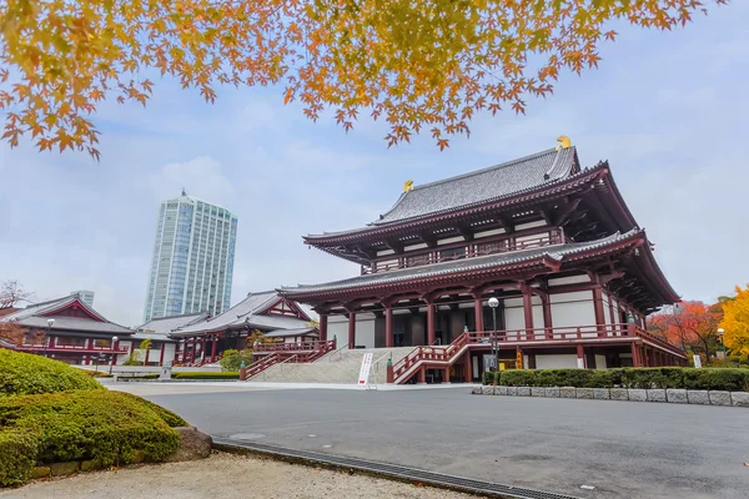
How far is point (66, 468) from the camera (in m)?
3.998
